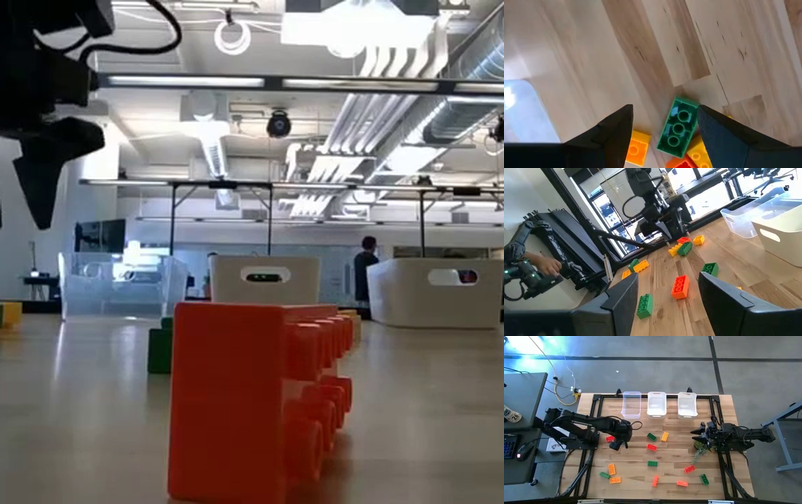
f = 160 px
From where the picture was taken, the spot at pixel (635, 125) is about 20.7 cm away.
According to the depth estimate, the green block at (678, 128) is 17.7 cm from the camera.
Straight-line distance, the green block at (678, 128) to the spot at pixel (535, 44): 21.3 cm.
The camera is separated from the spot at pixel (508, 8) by 20.8 cm.
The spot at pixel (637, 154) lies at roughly 18.9 cm from the camera.
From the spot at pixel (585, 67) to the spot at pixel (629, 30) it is 7.4 cm.
